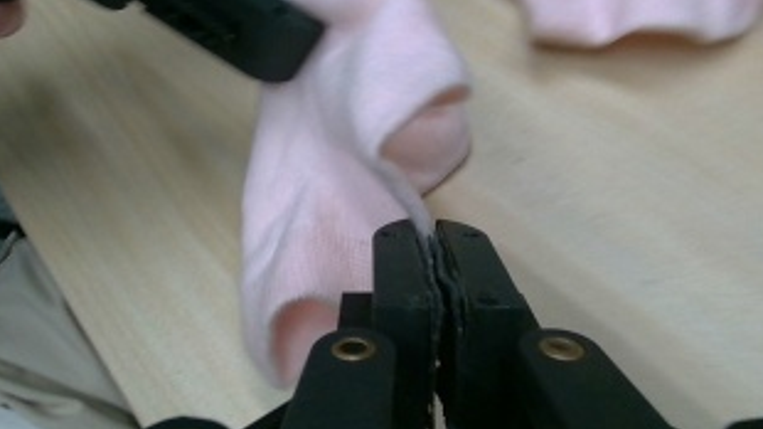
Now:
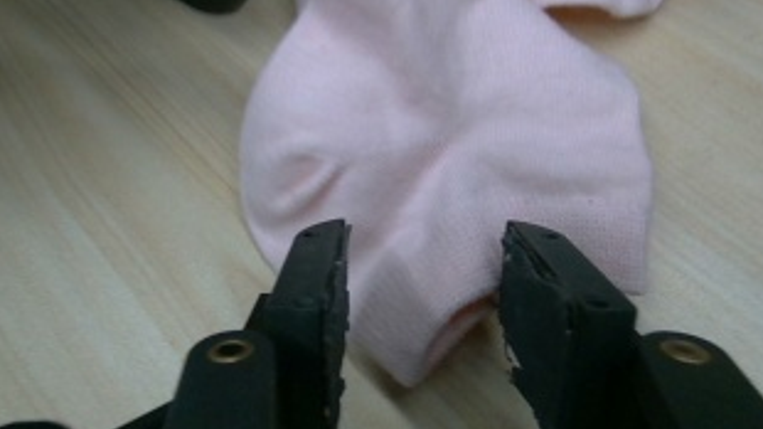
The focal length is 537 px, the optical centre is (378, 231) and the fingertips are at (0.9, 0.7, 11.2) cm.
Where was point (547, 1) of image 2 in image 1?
[633, 26]
